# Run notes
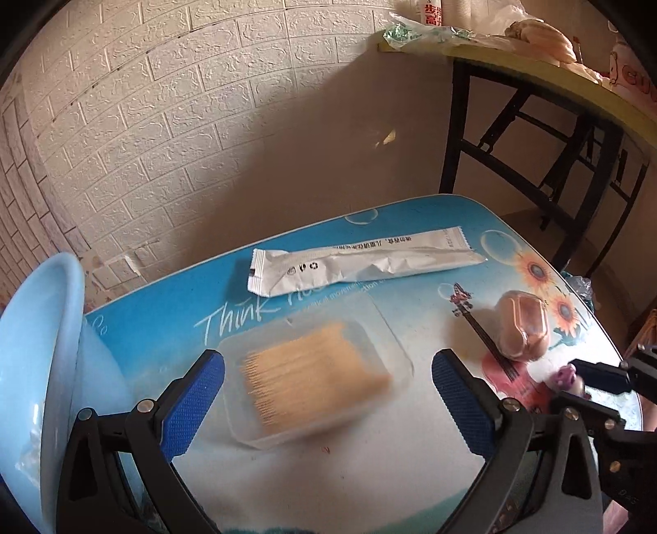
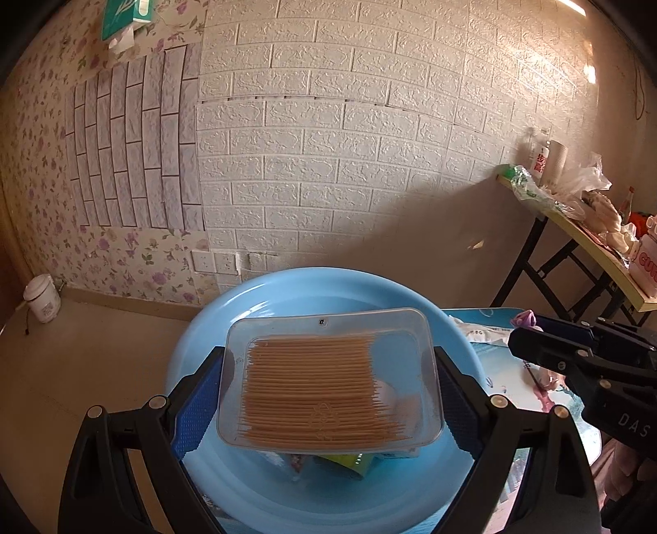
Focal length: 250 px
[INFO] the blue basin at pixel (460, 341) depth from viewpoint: 20 cm
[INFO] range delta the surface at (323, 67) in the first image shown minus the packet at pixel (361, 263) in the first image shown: 24 cm
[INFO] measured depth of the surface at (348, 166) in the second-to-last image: 62 cm
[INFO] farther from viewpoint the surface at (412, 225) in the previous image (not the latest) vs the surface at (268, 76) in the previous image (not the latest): The surface at (268, 76) in the previous image (not the latest)
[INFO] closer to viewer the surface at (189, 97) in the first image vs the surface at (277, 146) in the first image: The surface at (189, 97) in the first image
